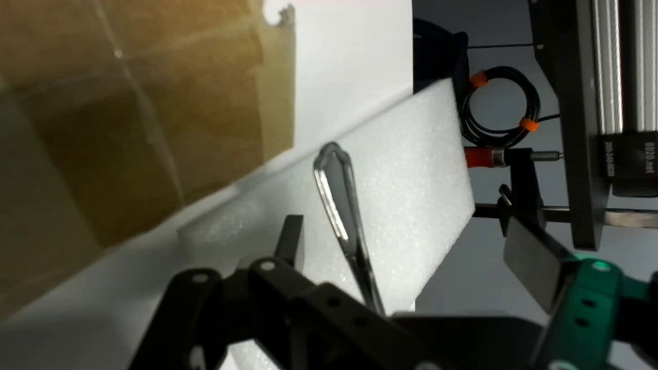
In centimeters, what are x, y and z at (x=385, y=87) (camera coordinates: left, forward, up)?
(-3.4, 23.7, 6.2)

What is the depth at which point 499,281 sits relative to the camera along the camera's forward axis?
1237 mm

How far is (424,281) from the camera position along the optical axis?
245mm

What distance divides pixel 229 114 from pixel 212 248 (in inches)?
2.06

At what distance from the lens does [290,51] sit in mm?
175

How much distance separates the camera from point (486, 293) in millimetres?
1260

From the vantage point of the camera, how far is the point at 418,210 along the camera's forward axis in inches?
9.62

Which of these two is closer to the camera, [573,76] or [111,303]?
[111,303]

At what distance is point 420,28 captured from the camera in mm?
1376

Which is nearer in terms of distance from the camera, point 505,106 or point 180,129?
point 180,129

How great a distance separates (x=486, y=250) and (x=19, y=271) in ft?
4.388

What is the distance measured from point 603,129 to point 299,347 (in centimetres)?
30.8

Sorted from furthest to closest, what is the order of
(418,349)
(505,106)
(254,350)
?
(505,106) → (254,350) → (418,349)

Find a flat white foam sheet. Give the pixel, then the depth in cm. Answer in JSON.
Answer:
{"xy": [406, 169], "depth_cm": 23.7}

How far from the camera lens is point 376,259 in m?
0.206

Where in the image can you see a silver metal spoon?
(340, 200)

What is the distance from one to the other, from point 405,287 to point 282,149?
0.116 m

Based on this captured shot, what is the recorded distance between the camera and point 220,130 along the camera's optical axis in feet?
0.478

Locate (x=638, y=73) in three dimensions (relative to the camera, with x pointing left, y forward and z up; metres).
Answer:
(-0.217, 0.268, 0.080)
